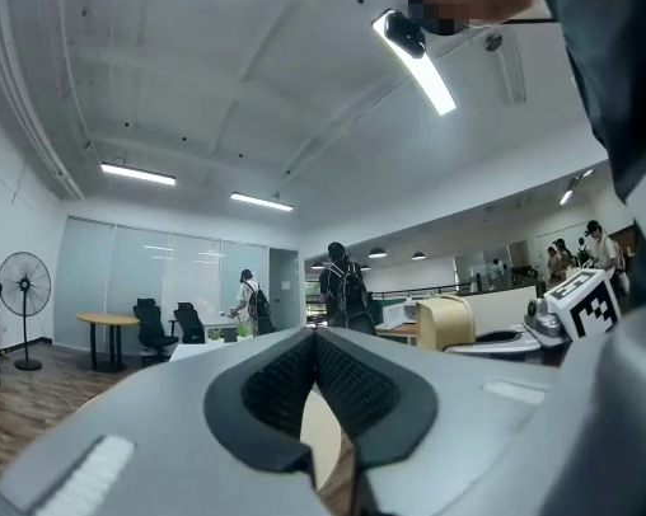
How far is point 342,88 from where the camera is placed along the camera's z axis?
2.040 metres

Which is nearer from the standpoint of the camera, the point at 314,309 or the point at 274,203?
the point at 274,203

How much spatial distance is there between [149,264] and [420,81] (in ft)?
16.240

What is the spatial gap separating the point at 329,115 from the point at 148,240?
4136mm

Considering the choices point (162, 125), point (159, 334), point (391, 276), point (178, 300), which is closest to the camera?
point (162, 125)

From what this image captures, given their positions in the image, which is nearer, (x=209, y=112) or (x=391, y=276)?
(x=209, y=112)

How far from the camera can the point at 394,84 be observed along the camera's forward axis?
193.3 centimetres

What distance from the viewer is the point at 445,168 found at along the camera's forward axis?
2.574m

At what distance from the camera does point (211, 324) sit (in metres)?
2.637

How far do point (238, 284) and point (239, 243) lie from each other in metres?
0.967

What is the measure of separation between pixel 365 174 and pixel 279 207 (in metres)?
1.971

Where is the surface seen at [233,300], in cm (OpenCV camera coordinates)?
(-199.1, 98.2, 403.0)

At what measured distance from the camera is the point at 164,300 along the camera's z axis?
309.6 cm

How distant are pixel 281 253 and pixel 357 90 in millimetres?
4567

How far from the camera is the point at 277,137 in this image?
291.4 cm

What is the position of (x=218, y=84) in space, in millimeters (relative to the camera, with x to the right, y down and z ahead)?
(-1414, -2300, 1751)

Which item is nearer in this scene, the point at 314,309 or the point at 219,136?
the point at 219,136

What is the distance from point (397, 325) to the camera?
2.199m

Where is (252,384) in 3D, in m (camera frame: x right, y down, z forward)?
(-0.039, 0.073, 0.096)

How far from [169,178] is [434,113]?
4335mm

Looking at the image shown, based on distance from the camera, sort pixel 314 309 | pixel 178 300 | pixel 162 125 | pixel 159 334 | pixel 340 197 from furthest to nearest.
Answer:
pixel 314 309
pixel 340 197
pixel 178 300
pixel 159 334
pixel 162 125

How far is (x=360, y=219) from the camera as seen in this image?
3.917 metres

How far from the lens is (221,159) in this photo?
3126mm
